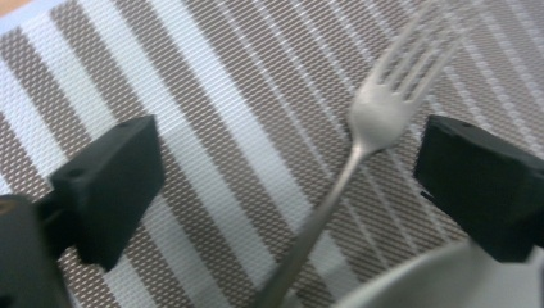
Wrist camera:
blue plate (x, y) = No blue plate visible
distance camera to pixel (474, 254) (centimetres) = 10.7
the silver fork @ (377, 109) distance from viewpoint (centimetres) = 10.7
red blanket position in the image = Not visible
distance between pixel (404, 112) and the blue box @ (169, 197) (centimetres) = Can't see any blue box
